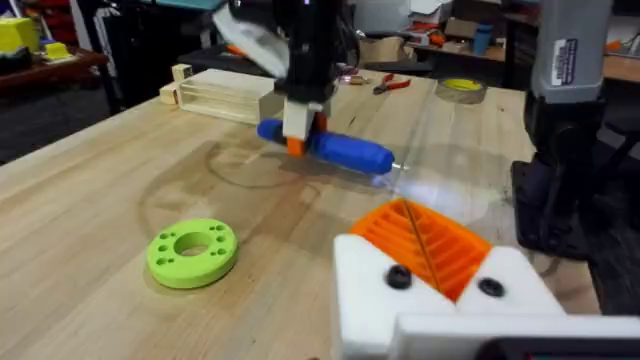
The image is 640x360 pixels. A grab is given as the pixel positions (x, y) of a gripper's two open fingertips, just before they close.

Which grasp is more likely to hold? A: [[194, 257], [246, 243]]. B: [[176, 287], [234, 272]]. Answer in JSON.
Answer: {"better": "A", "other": "finger_hits_object"}

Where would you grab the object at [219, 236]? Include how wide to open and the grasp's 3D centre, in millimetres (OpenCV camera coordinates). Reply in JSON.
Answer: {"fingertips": [[169, 303], [200, 252]], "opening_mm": 66, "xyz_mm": [-129, 91, 358]}

